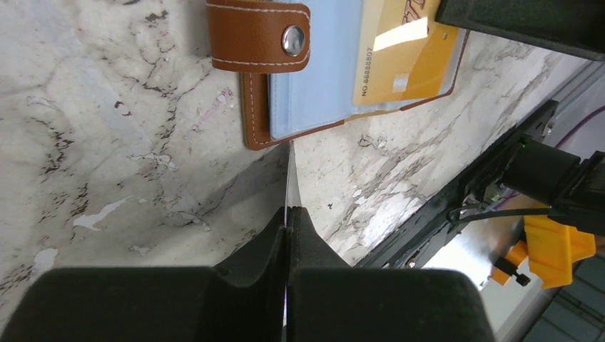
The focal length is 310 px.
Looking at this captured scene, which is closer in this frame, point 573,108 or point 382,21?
point 382,21

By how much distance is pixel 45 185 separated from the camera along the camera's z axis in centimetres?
10.1

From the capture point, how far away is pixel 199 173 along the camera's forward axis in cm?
13.4

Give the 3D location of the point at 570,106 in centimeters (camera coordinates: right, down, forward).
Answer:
(39.2, -10.2, 45.3)

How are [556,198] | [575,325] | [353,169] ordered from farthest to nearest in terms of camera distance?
[575,325] → [556,198] → [353,169]

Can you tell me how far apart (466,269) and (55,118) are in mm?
618

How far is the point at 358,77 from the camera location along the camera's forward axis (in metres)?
0.15

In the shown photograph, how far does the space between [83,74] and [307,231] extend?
0.283 ft

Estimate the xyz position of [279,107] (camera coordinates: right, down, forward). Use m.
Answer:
(-0.011, -0.028, 0.130)

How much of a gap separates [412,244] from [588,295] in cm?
236.0

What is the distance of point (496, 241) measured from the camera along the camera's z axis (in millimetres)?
613

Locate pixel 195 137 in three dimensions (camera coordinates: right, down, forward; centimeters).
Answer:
(-4.4, -1.5, 12.5)

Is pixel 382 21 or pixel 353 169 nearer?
pixel 382 21

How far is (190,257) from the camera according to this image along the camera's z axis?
153 mm

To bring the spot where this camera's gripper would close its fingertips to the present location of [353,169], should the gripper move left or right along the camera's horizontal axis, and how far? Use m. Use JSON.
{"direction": "right", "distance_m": 0.038}

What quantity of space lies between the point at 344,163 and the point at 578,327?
2.47 meters

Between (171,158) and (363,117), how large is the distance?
10.5cm

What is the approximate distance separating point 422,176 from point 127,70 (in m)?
0.24

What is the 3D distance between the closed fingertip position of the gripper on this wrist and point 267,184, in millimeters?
22

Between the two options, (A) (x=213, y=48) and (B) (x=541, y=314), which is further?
(B) (x=541, y=314)

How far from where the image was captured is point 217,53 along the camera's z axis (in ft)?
0.34

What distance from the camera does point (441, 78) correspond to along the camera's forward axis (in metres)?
0.18

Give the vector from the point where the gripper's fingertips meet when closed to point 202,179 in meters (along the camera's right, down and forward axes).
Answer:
(-0.038, -0.017, -0.013)

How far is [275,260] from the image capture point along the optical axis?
85mm

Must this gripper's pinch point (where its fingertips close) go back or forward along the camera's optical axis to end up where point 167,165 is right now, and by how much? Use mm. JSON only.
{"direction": "back", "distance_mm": 26}

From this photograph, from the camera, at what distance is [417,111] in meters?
0.21

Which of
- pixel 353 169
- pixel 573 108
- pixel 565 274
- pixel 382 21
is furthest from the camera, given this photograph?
pixel 565 274
